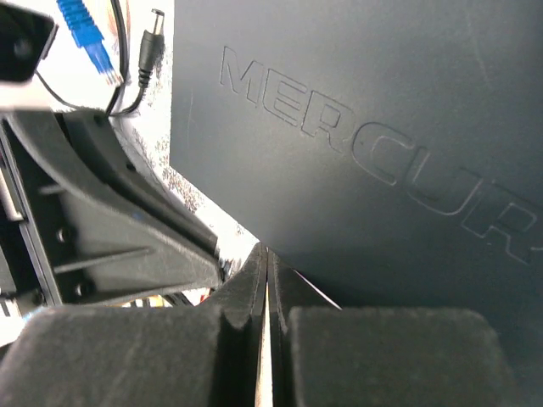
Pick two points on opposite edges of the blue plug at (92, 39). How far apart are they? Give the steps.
Actual size ≈ 1.3 cm
Edges: (79, 47), (102, 35)
Apparent size = √((102 − 79)² + (47 − 35)²) = 26 px
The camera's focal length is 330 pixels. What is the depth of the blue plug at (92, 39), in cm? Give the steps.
Distance from the camera = focal length × actual size ÷ apparent size = 330 × 1.3 ÷ 26 = 16.5 cm
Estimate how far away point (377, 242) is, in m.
0.10
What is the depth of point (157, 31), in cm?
15.5
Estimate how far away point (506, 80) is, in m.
0.06
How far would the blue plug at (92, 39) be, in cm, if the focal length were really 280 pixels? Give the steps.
Distance from the camera = focal length × actual size ÷ apparent size = 280 × 1.3 ÷ 26 = 14.0 cm
